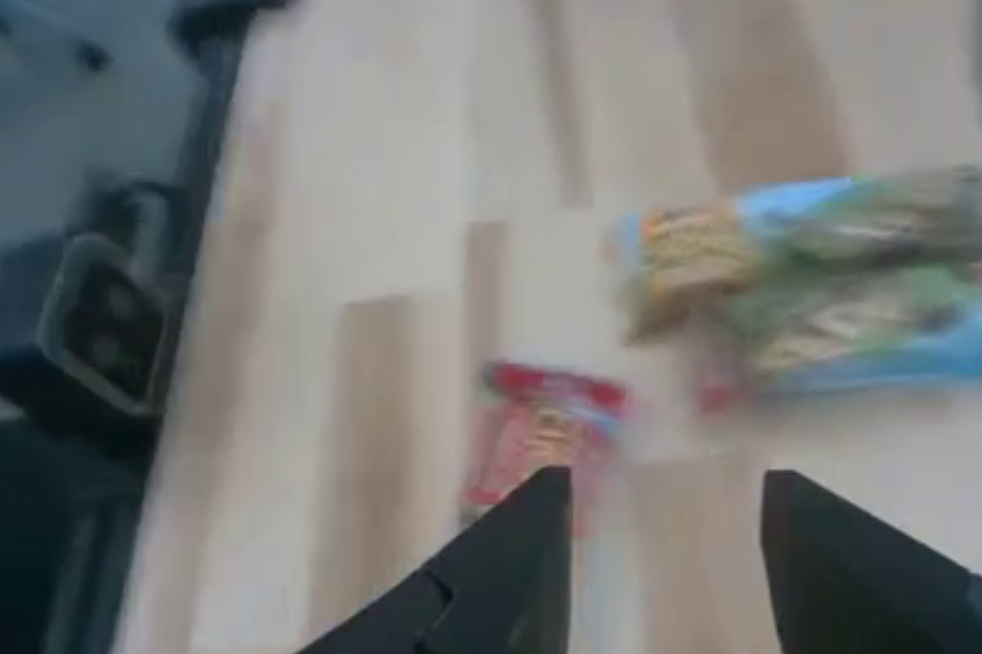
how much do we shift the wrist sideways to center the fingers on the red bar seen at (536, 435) left by 2.5 cm
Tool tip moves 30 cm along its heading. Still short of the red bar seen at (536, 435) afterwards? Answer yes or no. no
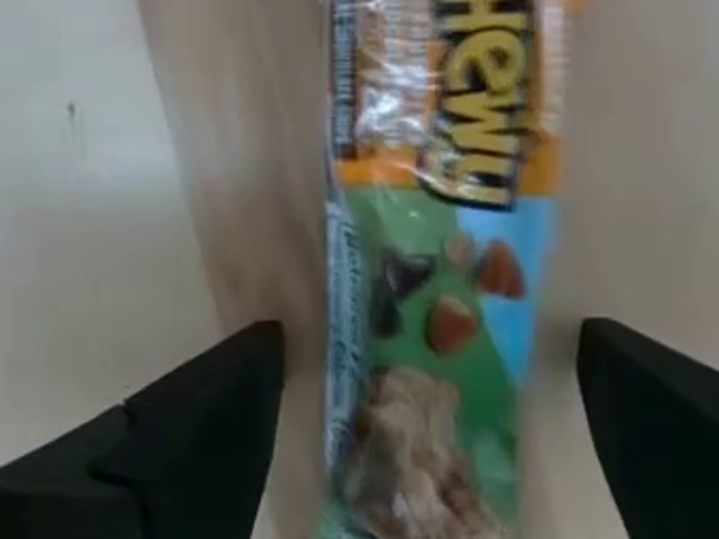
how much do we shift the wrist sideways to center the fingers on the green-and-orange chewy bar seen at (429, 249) left by 0.3 cm
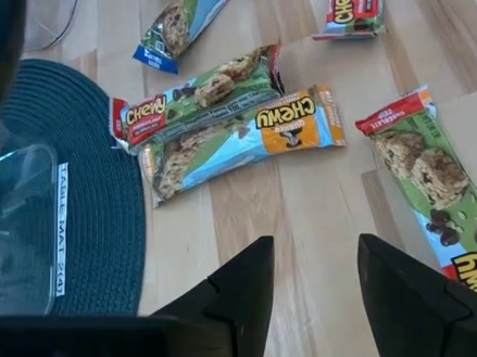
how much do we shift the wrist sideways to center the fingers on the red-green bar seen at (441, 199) right by 6.0 cm
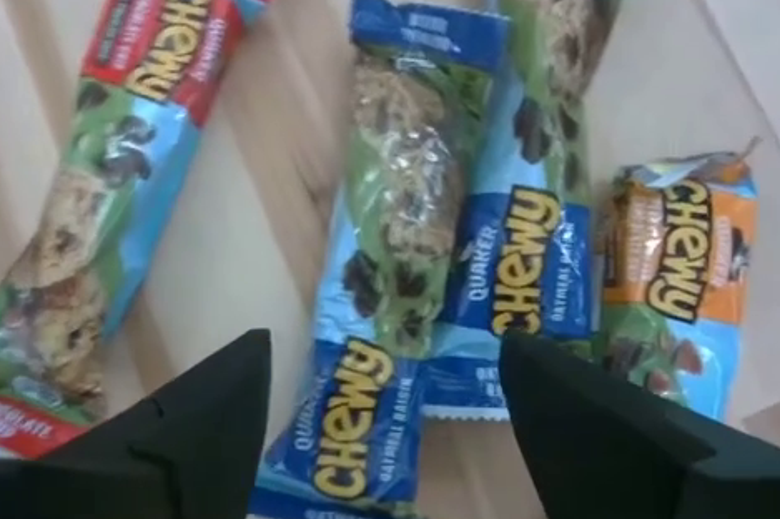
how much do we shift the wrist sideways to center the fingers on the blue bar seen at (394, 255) right by 0.2 cm
